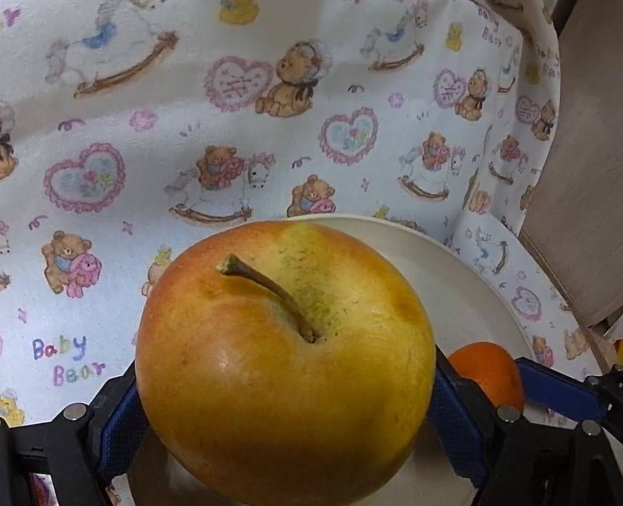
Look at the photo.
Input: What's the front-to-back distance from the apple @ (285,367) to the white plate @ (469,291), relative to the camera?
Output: Estimated 0.105m.
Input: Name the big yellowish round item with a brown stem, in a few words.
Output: a yellow apple
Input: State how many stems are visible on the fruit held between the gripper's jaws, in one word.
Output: one
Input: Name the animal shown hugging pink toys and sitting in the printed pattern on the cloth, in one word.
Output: bear
